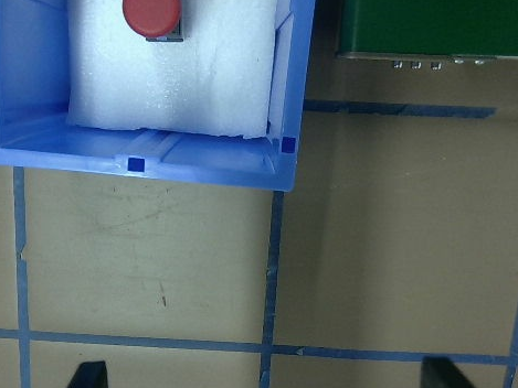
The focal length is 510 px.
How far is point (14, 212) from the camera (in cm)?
47.8
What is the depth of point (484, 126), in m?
0.451
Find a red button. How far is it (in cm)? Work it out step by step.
Pixel: (152, 7)
Opposite edges: (123, 7), (181, 7)
Size in pixels = 181 − 123 = 58 px
Physical size ≈ 3.8 cm
Depth = focal length × physical size ÷ size in pixels = 510 × 3.8 ÷ 58 = 33.4 cm
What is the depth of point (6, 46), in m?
0.325
